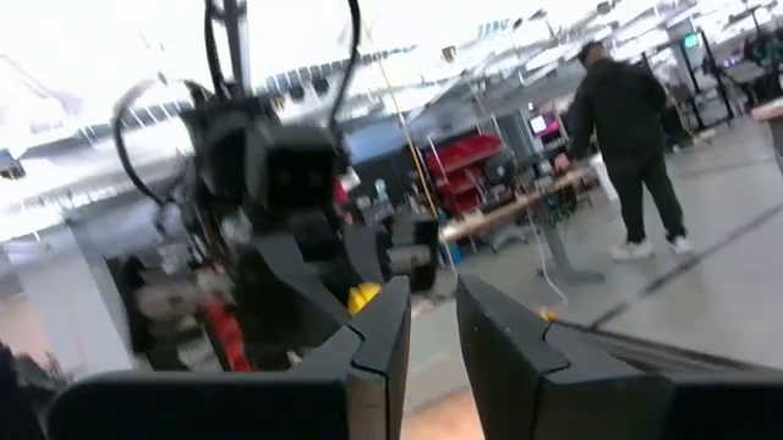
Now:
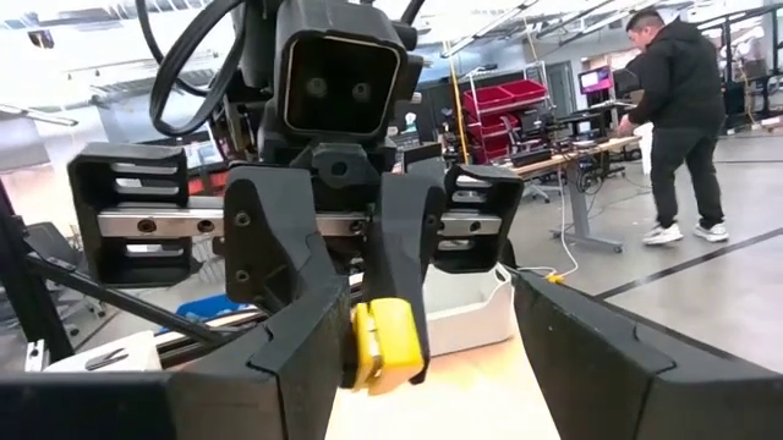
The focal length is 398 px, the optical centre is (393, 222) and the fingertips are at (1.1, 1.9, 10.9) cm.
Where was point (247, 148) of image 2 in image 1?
[218, 241]
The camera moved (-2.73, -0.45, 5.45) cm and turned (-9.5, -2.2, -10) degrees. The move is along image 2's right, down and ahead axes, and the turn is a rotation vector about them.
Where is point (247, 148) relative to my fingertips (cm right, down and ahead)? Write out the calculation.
Match in image 1: (218, 241)
Lens distortion: small
With the camera's turn undone = (218, 241) rotated by (9.5, 2.2, 10) degrees = (239, 146)
Shift in x = 239 - 247 = -8 px, too small to triangulate
Depth by eye ≈ 27.2 cm
Right of the camera = (x - centre x) · depth / focal length = (247 - 393) · 27.2 / 398 = -10.0 cm
Down from the camera = (y - centre y) · depth / focal length = (148 - 222) · 27.2 / 398 = -5.1 cm
Offset = (right, down, depth) - fingertips = (-10.0, -5.1, 27.2) - (1.1, 1.9, 10.9) = (-11.1, -7.0, 16.3) cm
Between the fingers? no
